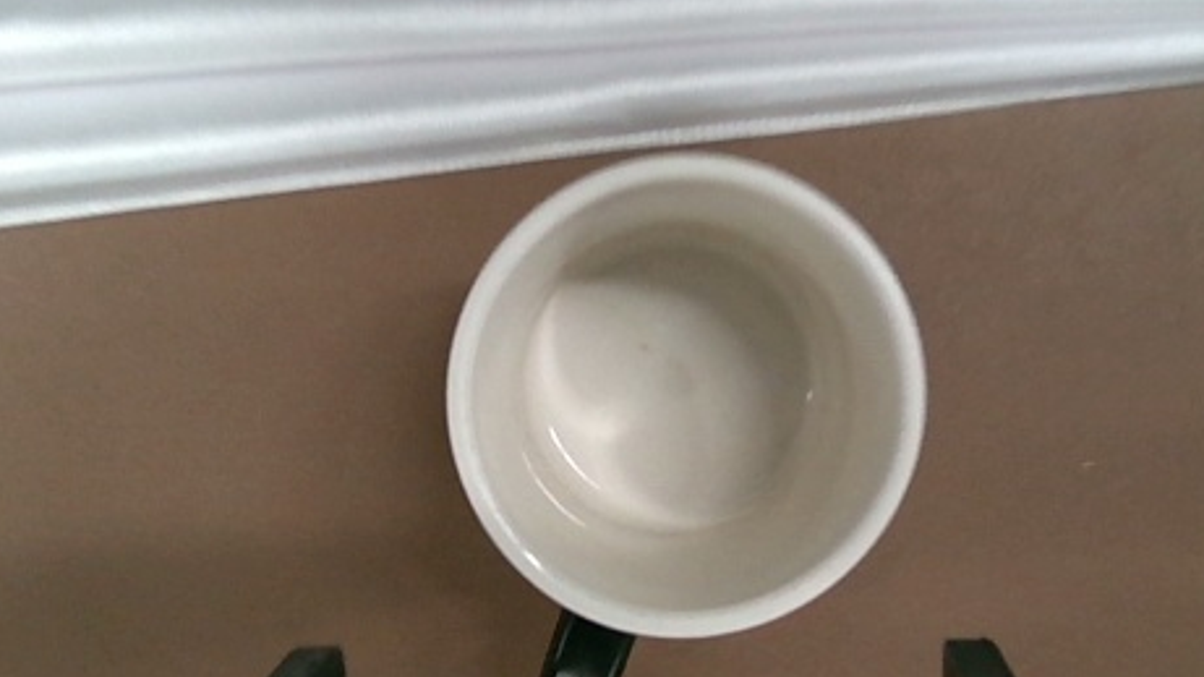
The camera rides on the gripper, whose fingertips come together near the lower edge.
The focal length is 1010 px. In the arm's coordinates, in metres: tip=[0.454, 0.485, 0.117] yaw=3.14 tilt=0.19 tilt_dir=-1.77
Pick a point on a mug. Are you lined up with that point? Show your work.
Mug: at (685, 396)
Spot straight below the gripper: (658, 542)
Gap right in the image ≈ 0.008 m
Gap up in the image ≈ 0.039 m
Image right, in the arm's axes = (cos(yaw), sin(yaw)) = (cos(3.14), sin(3.14)) = (-1.000, 0.002)
Image up, in the arm's axes = (-sin(yaw), cos(yaw)) = (-0.002, -1.000)
Move = gap right · image right + gap up · image up = 0.008 · (-1.000, 0.002) + 0.039 · (-0.002, -1.000) = (-0.008, -0.039) m
Target = tip + move = (0.454, 0.485) + (-0.008, -0.039) = (0.446, 0.446) m
Distance to move = √((-0.008)² + (-0.039)²) = 0.040 m
Lined up (within 0.02 m)? 0.040 ≥ 0.02, so no
